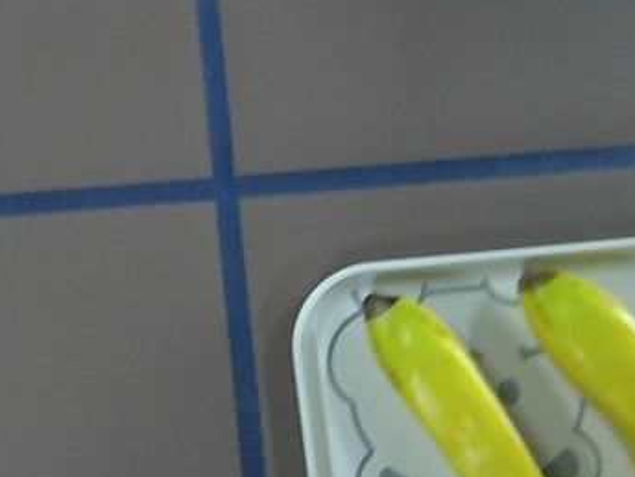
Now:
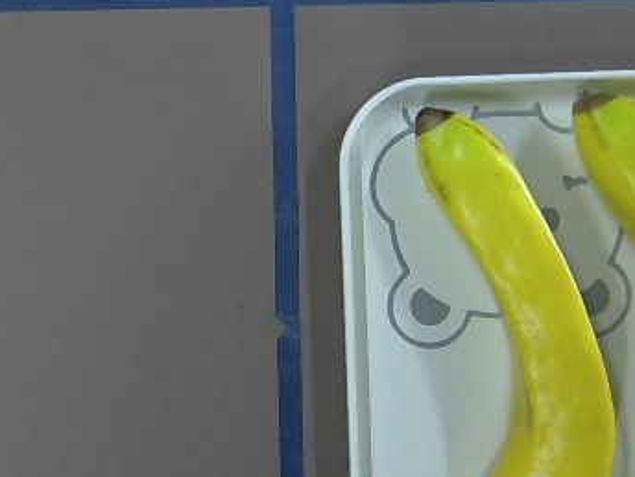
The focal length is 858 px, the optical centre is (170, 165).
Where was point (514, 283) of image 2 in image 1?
[474, 467]
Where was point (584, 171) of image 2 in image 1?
[537, 342]
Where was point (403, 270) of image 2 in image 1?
[367, 450]
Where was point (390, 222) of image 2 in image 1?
[350, 402]
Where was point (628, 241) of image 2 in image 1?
[591, 408]
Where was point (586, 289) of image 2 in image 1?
[552, 461]
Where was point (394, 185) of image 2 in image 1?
[350, 366]
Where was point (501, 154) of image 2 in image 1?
[447, 338]
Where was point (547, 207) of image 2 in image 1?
[504, 380]
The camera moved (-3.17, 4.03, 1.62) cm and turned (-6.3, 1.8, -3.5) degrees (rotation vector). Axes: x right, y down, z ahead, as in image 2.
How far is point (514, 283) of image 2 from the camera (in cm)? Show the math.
Same point in image 1: (474, 467)
Lens distortion: small
With the camera's turn undone = (474, 467) rotated by (6.3, -1.8, 3.5) degrees = (419, 378)
Disparity in x = 419 - 514 = -95 px
Pixels from centre = 419 - 170 = 249 px
Depth = (focal length * move right - pixels from centre * move ahead) / disparity = (858 * (-3.17) - 249 * 1.62) / (-95) = (-2719.86 - 403.38) / (-95) = -3123.24 / (-95) = 32.9 cm
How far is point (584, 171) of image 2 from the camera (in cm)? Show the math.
Same point in image 1: (537, 342)
Lens distortion: small
With the camera's turn undone = (537, 342) rotated by (6.3, -1.8, 3.5) degrees = (491, 264)
Disparity in x = 491 - 584 = -93 px
Pixels from centre = 491 - 170 = 321 px
Depth = (focal length * move right - pixels from centre * move ahead) / disparity = (858 * (-3.17) - 321 * 1.62) / (-93) = (-2719.86 - 520.02) / (-93) = -3239.88 / (-93) = 34.8 cm
